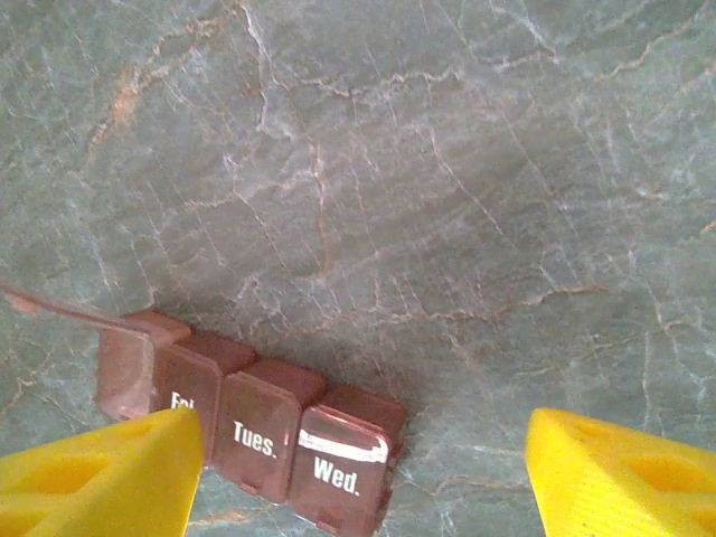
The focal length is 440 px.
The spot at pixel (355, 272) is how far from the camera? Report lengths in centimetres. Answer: Its depth is about 14.0 cm.
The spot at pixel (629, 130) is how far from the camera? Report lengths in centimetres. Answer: Its depth is about 10.8 cm.
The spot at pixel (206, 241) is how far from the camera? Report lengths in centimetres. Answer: Its depth is about 16.0 cm.
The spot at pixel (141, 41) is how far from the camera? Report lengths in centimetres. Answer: Its depth is about 15.6 cm.
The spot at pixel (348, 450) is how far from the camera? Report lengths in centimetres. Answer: Its depth is about 12.5 cm.
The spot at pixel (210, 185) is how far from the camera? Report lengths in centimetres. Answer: Its depth is about 15.5 cm.
